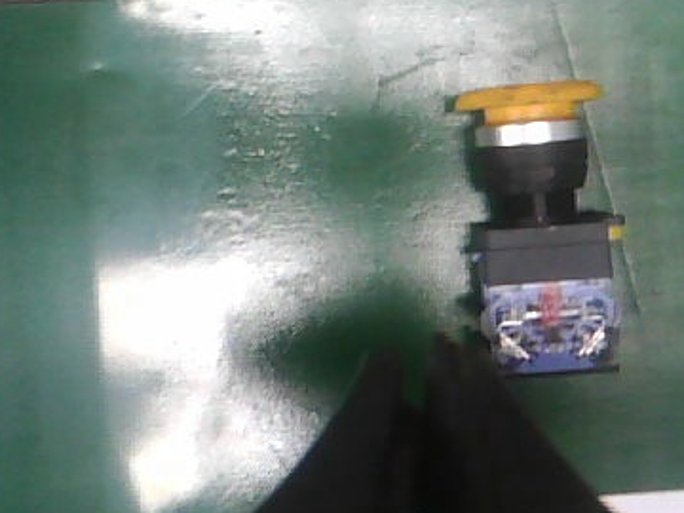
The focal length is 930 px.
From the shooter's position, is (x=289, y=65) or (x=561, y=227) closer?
(x=561, y=227)

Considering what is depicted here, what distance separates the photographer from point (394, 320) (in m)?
0.263

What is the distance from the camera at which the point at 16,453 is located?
10.72 inches

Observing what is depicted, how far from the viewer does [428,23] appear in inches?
10.10

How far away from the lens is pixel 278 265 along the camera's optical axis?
10.42 inches

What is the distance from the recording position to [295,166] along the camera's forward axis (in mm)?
263

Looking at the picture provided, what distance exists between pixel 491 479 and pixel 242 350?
187 mm

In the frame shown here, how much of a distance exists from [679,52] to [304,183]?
11.2 cm

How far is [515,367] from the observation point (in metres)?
0.237

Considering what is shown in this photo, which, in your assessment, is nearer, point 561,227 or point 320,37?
point 561,227

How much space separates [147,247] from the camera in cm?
26.7

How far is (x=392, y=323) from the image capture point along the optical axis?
0.863 ft

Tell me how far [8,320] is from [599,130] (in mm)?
173

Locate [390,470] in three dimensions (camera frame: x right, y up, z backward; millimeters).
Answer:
(5, -21, -95)

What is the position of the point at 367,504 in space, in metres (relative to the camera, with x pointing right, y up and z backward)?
(0.002, -0.021, -0.081)

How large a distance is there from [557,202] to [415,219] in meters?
0.042

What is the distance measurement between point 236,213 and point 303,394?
0.054 meters

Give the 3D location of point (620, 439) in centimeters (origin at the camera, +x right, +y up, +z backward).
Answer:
(7.8, -5.2, -25.9)

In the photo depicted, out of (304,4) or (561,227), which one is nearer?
(561,227)

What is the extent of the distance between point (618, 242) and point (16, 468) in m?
0.178

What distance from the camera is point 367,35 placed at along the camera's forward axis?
25.8cm
